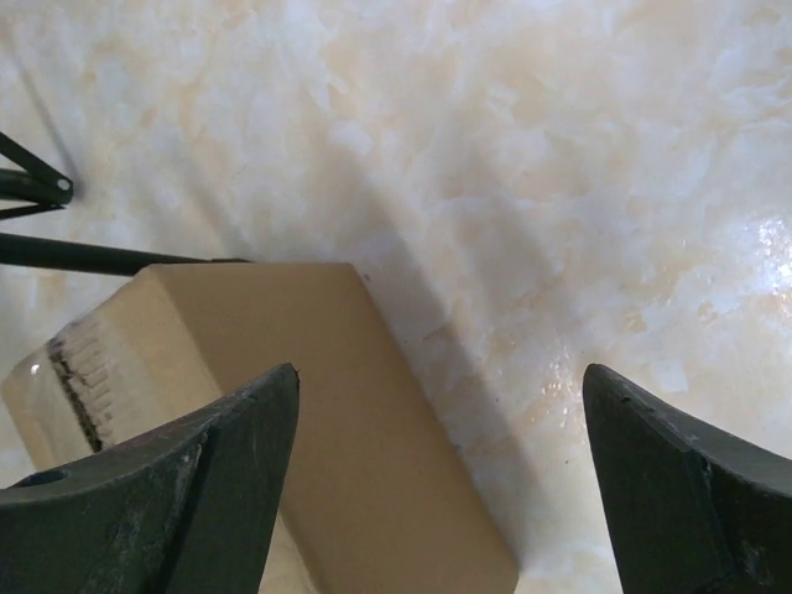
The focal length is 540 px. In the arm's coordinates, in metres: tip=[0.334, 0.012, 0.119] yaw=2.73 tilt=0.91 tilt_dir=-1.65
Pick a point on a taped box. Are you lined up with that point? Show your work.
Taped box: at (387, 525)
Going straight down, the gripper lands at: (533, 339)
Offset right in the picture ≈ -0.032 m
Offset up in the picture ≈ -0.060 m
Picture right, in the arm's axes = (cos(yaw), sin(yaw)) = (cos(2.73), sin(2.73)) = (-0.916, 0.400)
Picture up, in the arm's axes = (-sin(yaw), cos(yaw)) = (-0.400, -0.916)
Move = offset right · picture right + offset up · picture up = -0.032 · (-0.916, 0.400) + (-0.060) · (-0.400, -0.916) = (0.053, 0.042) m
Goal = tip + move = (0.334, 0.012) + (0.053, 0.042) = (0.387, 0.054) m
Length of the move = √(0.053² + 0.042²) = 0.068 m
Lined up (within 0.02 m)? 0.068 ≥ 0.02, so no
